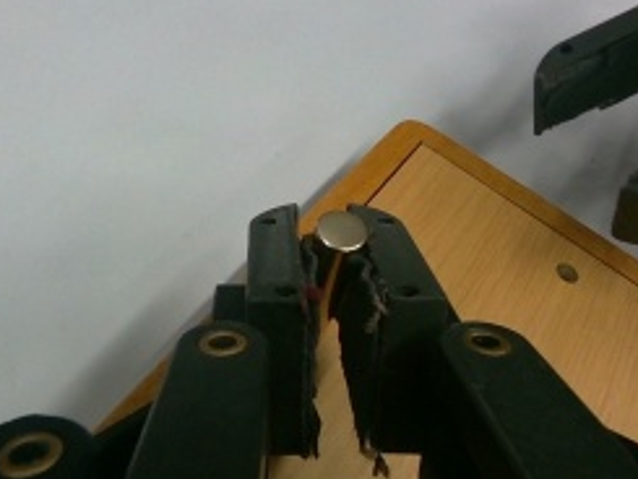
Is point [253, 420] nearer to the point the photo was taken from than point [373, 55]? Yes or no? yes
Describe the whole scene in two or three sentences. A dark gripper holds a small, round, shiny metallic object between the tips of its jaws. Below it is a light brown wood-look panel with a rounded corner and a darker border, set against a plain pale grey background. Parts of another dark object reach in from the right edge.
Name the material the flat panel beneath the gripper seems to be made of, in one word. Wood
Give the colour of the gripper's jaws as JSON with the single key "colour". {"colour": "black"}
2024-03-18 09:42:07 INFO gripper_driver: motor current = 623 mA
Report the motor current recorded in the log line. 623 mA
